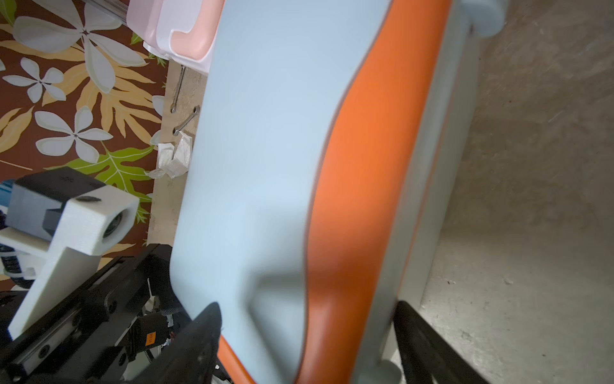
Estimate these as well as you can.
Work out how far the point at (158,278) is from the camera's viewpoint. ~0.202 metres
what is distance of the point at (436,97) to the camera ~0.067 metres
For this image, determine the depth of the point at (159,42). ~0.243 metres
